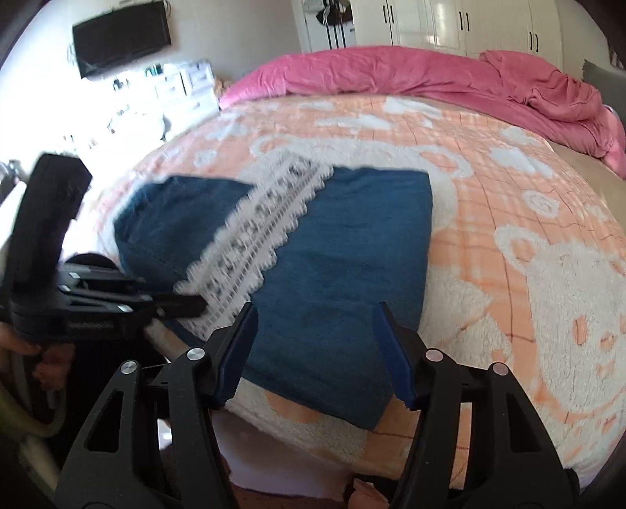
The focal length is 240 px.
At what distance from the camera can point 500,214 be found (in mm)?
204

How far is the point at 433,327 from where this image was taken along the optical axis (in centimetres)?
13.9

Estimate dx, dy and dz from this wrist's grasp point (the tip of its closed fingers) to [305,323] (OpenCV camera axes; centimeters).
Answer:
(-0.6, 1.1, 2.2)

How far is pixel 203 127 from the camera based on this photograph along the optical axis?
0.64m

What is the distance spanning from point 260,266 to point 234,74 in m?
2.57

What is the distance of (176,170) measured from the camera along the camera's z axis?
1.369 feet

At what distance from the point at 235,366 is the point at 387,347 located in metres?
0.06

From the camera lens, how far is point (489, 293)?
0.467ft

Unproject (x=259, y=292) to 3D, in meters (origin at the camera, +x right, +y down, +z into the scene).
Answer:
(-0.039, 0.030, 0.169)

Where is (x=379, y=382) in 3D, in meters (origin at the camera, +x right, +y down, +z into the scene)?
(0.038, 0.076, 0.119)

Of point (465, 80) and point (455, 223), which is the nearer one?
point (455, 223)

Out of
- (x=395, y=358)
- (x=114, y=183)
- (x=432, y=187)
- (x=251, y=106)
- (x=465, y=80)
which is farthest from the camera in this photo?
(x=251, y=106)

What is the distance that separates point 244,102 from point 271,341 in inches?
41.32

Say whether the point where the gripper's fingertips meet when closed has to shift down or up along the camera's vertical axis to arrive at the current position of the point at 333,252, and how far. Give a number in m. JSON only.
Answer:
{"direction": "up", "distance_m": 0.034}

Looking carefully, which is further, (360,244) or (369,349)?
(360,244)

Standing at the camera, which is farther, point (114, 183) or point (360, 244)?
point (114, 183)

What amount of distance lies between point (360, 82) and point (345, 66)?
8.6 centimetres

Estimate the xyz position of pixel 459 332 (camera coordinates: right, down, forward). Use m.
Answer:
(0.096, 0.054, 0.131)

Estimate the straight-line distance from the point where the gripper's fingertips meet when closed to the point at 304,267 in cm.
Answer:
5.3

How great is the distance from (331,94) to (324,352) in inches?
35.05

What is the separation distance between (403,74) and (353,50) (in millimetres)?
228

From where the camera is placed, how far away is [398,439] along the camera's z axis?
103 millimetres

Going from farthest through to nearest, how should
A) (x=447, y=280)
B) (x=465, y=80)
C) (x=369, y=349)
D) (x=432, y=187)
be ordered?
(x=465, y=80)
(x=432, y=187)
(x=447, y=280)
(x=369, y=349)

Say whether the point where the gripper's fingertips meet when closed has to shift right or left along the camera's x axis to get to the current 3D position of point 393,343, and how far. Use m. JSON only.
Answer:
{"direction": "right", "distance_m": 0.030}

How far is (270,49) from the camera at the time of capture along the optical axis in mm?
2150

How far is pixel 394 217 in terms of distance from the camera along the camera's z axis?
19.9 centimetres

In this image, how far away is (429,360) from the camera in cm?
6.9
